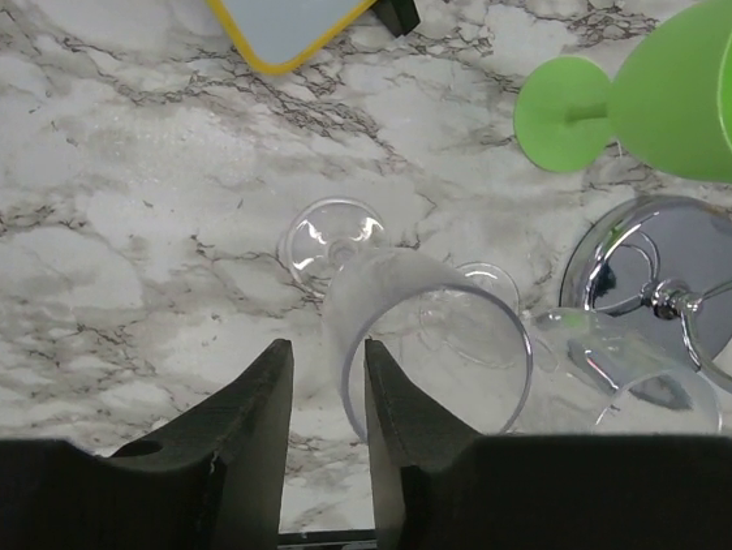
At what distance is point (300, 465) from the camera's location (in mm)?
366

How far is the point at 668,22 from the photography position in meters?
0.225

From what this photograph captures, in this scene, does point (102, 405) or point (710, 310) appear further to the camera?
point (710, 310)

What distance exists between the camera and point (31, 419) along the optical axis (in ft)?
1.056

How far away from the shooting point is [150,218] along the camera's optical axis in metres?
0.311

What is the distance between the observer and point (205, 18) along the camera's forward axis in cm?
29.4

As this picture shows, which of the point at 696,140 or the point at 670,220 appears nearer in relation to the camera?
the point at 696,140

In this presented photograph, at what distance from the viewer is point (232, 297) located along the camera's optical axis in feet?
1.086

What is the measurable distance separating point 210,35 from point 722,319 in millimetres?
408

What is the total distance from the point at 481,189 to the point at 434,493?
32.2 cm

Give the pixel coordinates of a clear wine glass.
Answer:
(433, 331)

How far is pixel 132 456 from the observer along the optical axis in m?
0.067

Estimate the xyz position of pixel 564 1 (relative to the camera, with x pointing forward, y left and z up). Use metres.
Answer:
(0.333, -0.128, 0.176)

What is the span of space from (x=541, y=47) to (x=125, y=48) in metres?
0.257

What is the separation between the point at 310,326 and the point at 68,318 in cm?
15.3

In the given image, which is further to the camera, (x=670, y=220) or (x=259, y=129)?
(x=670, y=220)

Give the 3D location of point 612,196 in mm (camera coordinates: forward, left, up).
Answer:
(369, -176, 56)

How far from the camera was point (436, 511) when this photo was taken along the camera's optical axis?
4.6cm
